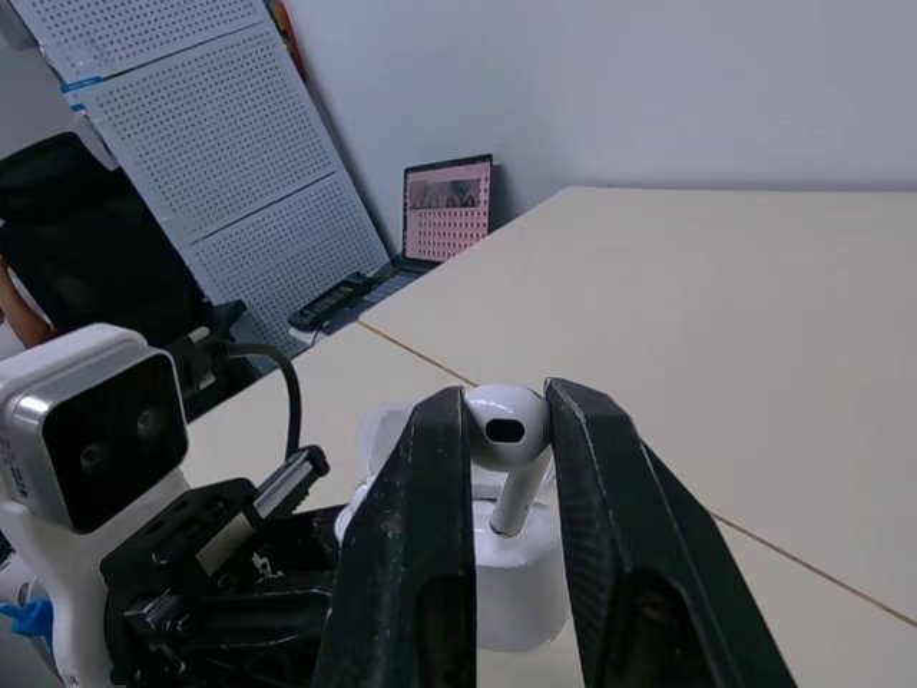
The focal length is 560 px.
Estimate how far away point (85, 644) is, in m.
0.143
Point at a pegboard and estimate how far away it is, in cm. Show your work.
Position in the image: (201, 158)
Edge pixels: (138, 188), (298, 75)
Span in pixels = √((298 - 138)² + (188 - 75)²) = 196 px
Real span ≈ 44.5 cm
Distance from the camera = focal length · real span / span in pixels = 560 · 44.5 / 196 = 127.1 cm
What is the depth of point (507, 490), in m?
0.107
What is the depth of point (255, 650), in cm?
12.3
